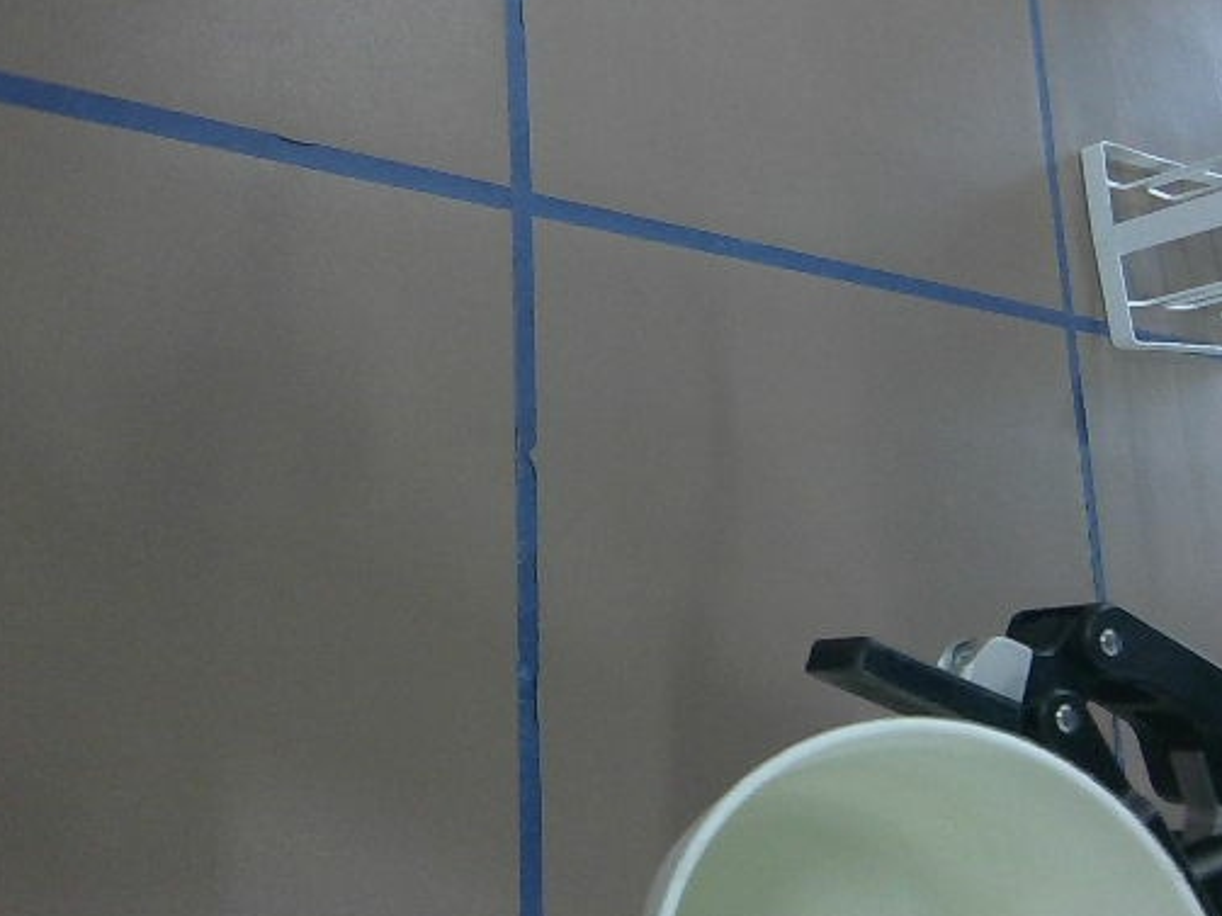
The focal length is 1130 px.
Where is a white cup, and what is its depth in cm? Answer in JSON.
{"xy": [912, 844], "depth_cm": 23.2}
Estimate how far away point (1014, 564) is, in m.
0.607
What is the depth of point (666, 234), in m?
0.498
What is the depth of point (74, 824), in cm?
32.4
